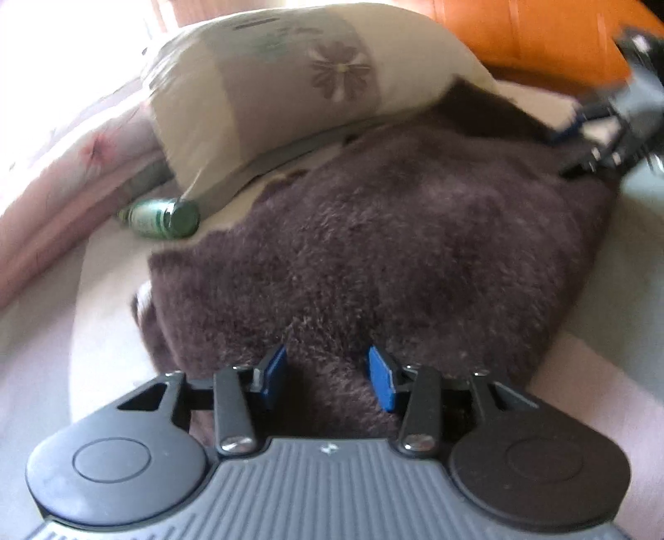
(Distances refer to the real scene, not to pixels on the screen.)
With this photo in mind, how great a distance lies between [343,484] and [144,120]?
581 millimetres

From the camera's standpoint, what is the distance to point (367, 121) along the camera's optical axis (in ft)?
1.42

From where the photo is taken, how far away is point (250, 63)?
1.078 ft

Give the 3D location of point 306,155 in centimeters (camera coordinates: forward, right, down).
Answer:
(40.3, -3.1, -17.0)

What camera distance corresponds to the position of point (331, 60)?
366 millimetres

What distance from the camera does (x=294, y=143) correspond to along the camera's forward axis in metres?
0.40

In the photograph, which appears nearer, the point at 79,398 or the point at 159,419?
the point at 159,419

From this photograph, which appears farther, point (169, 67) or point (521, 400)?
point (169, 67)

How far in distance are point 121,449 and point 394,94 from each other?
0.52 metres

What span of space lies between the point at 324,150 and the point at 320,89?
0.292ft

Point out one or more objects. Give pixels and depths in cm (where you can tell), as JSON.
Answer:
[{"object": "dark brown fuzzy garment", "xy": [394, 258]}, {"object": "cream flowered pillow", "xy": [299, 79], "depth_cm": 35.6}]

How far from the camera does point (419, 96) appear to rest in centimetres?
44.7

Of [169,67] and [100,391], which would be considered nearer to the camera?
[100,391]

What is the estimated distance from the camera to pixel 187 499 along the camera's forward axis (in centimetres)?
4.4

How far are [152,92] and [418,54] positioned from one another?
1.393 feet

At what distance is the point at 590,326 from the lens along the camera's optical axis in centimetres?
13.4

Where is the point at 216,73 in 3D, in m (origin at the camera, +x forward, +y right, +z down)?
(0.317, -0.146, -0.266)

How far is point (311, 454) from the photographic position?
6.1 centimetres
